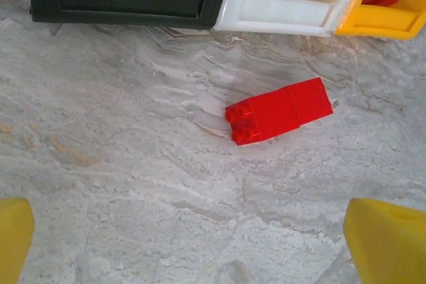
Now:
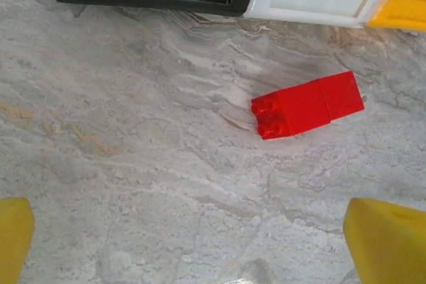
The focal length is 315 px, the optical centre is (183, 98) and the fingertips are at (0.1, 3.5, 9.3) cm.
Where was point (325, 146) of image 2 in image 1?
[299, 150]
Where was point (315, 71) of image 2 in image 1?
[287, 78]
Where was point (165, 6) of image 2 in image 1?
[137, 22]
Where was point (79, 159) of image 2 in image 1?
[58, 170]
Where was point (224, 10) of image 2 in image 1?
[194, 24]
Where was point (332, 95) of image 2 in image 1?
[300, 101]
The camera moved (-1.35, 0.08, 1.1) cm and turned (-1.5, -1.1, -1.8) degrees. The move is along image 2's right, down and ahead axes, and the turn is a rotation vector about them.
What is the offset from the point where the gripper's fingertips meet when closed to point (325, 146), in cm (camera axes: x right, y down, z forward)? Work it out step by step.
Same point in image 1: (299, 150)
Lens distortion: small
Corrected for the turn = (299, 150) rotated by (1.5, 1.1, 1.8) degrees = (304, 146)
Shift in x = 304 - 325 = -21 px
Pixels from centre = 304 - 183 = 121 px
Depth = (focal length * move right - pixels from centre * move ahead) / shift = (315 * (-1.35) - 121 * 1.1) / (-21) = (-425.25 - 133.1) / (-21) = -558.35 / (-21) = 26.6 cm
Right of the camera = (x - centre x) * depth / focal length = (325 - 183) * 26.6 / 315 = 12.0 cm
Down from the camera = (y - centre y) * depth / focal length = (146 - 98) * 26.6 / 315 = 4.1 cm
Offset = (right, down, depth) - fingertips = (12.0, 4.1, 26.6) - (0.1, 3.5, 9.3) = (11.9, 0.6, 17.3) cm
Between the fingers? no
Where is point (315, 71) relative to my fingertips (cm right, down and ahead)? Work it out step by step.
Same point in image 1: (287, 78)
Lens distortion: small
Corrected for the turn = (287, 78) rotated by (1.5, 1.1, 1.8) degrees = (295, 73)
Shift in x = 295 - 315 = -20 px
Pixels from centre = 295 - 183 = 112 px
Depth = (focal length * move right - pixels from centre * move ahead) / shift = (315 * (-1.35) - 112 * 1.1) / (-20) = (-425.25 - 123.2) / (-20) = -548.45 / (-20) = 27.4 cm
Right of the camera = (x - centre x) * depth / focal length = (315 - 183) * 27.4 / 315 = 11.5 cm
Down from the camera = (y - centre y) * depth / focal length = (71 - 98) * 27.4 / 315 = -2.3 cm
Offset = (right, down, depth) - fingertips = (11.5, -2.3, 27.4) - (0.1, 3.5, 9.3) = (11.4, -5.8, 18.1) cm
Between the fingers? no
